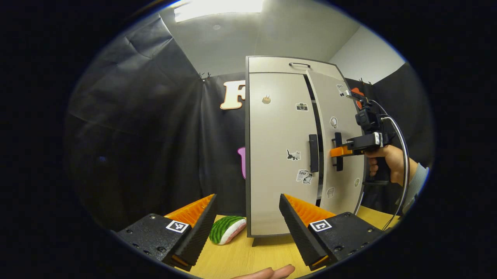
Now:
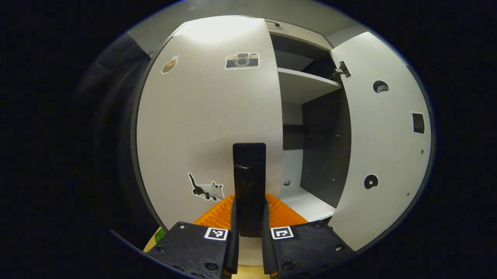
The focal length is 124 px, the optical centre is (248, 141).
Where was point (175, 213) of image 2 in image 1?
[267, 179]
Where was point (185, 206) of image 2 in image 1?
[278, 171]
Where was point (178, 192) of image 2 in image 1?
[275, 162]
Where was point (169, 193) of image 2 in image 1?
[268, 164]
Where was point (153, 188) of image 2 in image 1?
[256, 163]
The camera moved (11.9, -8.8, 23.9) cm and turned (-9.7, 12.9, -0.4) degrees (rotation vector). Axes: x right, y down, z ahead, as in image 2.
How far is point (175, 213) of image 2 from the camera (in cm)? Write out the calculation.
In image 1: (267, 179)
Lens distortion: too large to triangulate
Estimated depth: about 17.7 cm
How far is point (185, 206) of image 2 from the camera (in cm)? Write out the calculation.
In image 1: (278, 171)
Lens distortion: too large to triangulate
Estimated depth: about 17.2 cm
